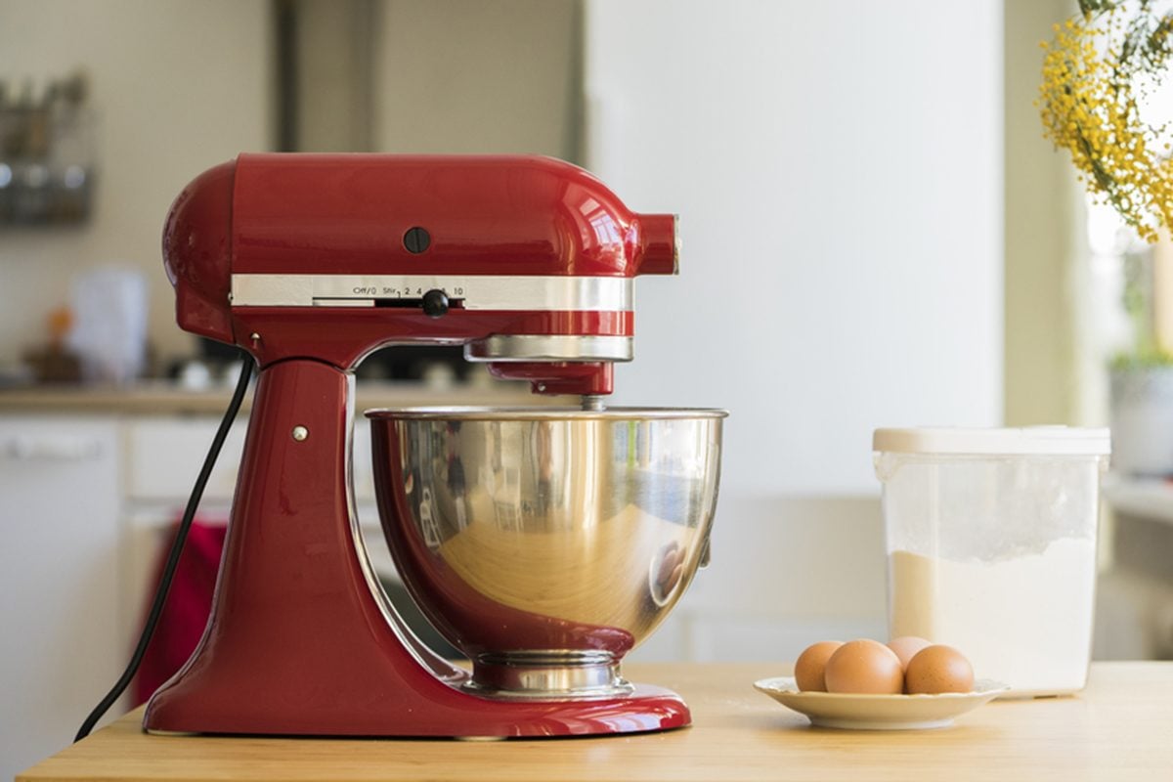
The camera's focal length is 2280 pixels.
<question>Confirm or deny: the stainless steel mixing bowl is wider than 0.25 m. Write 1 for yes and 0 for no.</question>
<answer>0</answer>
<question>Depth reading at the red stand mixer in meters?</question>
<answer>1.37 m or so.</answer>
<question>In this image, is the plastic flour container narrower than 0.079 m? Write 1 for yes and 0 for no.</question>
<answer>0</answer>
